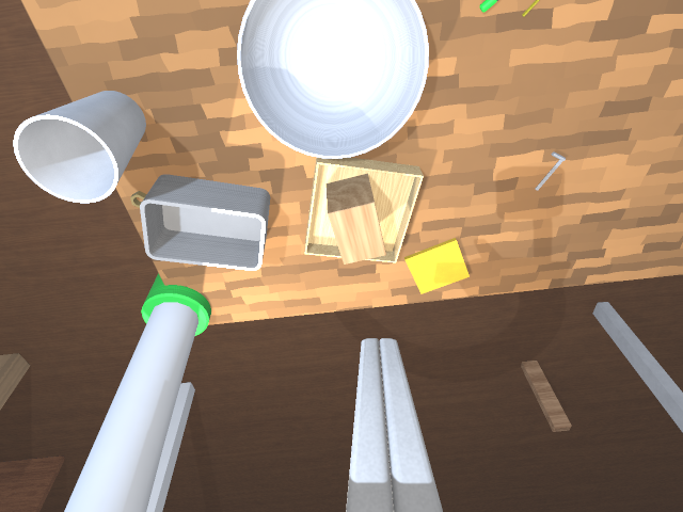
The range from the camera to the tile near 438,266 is 53.9cm.
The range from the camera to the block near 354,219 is 41.1cm.
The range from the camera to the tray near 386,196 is 47.1cm.
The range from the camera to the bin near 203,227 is 48.4cm.
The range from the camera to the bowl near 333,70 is 38.2cm.
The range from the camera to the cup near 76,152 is 37.1cm.
